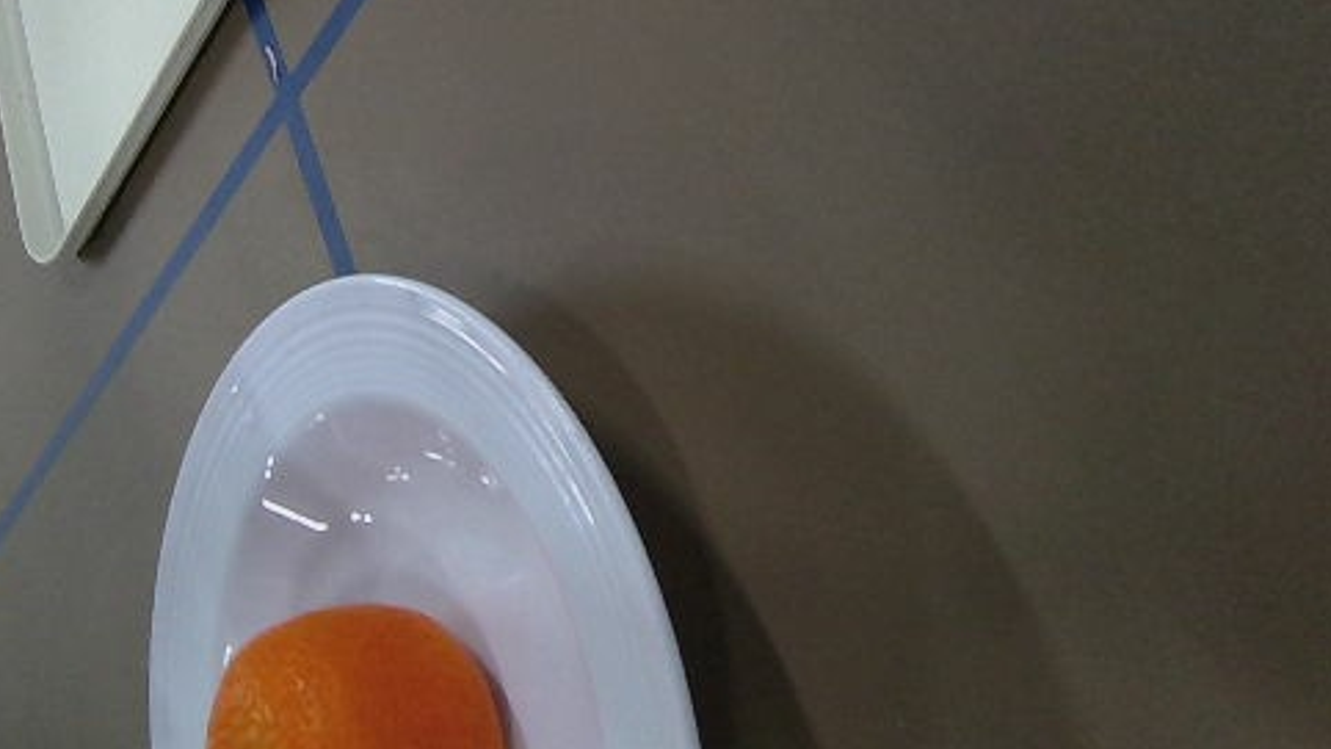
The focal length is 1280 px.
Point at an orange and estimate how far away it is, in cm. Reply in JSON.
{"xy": [357, 747], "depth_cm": 27.3}
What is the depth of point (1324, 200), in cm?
18.2
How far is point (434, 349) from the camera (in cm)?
28.8
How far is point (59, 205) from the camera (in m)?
0.558
